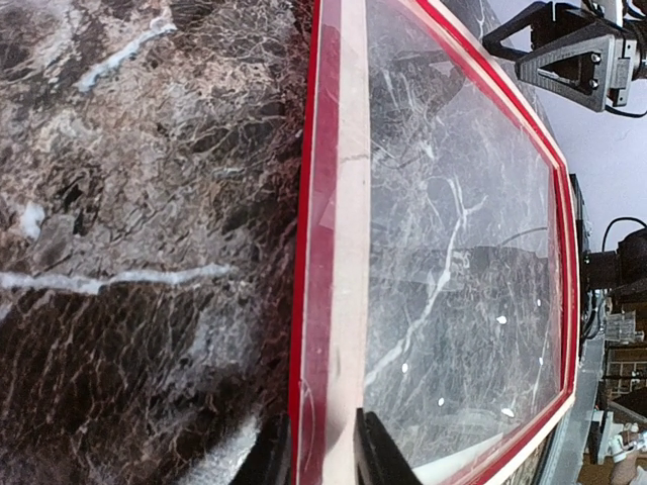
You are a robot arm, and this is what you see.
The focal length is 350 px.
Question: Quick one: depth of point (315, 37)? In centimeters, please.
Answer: 13.7 cm

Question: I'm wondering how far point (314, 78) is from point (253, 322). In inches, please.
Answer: 3.7 in

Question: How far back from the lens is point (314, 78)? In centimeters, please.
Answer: 12.8 cm

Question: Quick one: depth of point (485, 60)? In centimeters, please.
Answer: 23.8 cm

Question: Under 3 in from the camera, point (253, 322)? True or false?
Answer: false

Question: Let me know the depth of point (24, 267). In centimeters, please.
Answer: 6.7 cm

